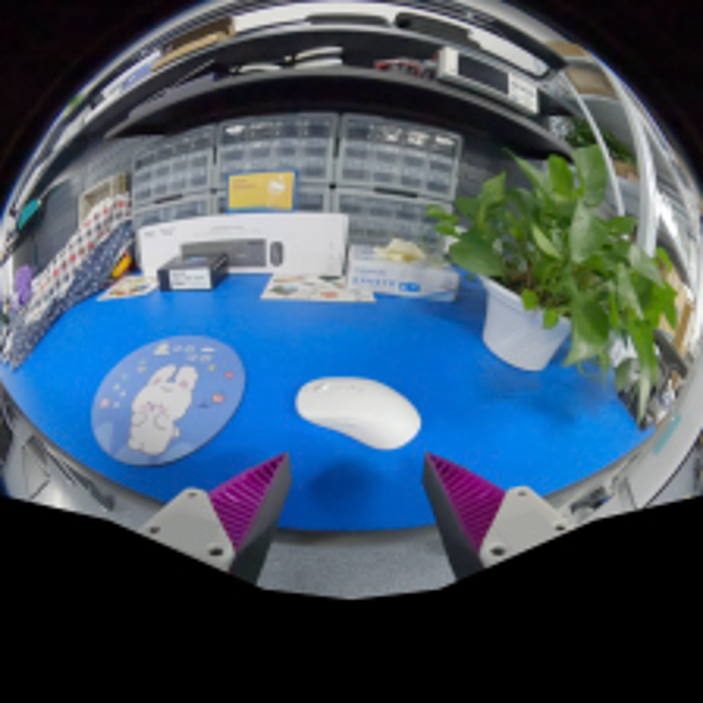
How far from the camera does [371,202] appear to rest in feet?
1.81

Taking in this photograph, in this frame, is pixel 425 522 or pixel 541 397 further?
pixel 541 397

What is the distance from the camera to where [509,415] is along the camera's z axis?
0.916 feet

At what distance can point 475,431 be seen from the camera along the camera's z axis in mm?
259

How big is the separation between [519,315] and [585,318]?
16.3 centimetres

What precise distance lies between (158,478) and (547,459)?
384 mm

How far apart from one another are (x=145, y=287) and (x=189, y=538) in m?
0.65

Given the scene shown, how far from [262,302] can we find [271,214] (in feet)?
0.65

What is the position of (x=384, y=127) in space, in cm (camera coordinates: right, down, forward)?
(7.0, -48.4, 44.1)

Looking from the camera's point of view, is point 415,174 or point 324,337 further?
point 415,174

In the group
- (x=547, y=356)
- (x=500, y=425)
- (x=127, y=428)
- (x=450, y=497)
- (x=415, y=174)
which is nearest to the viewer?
(x=450, y=497)

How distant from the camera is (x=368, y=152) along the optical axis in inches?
18.90

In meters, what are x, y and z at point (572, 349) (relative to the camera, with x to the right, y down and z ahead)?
(0.165, -0.001, 0.155)

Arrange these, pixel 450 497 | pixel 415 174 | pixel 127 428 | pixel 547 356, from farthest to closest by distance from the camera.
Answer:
pixel 415 174 → pixel 547 356 → pixel 127 428 → pixel 450 497

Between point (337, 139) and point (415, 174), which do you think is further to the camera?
point (415, 174)

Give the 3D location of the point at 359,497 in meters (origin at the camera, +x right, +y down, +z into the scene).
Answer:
(0.006, 0.116, 0.195)

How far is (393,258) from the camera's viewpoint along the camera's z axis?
50.0cm

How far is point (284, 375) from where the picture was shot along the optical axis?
0.31 m

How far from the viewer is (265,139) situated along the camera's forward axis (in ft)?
1.47

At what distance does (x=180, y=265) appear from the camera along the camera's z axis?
47.2 centimetres

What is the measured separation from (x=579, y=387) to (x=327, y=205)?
2.019 ft

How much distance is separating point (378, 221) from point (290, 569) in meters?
1.06

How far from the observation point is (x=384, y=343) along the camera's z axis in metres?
0.38
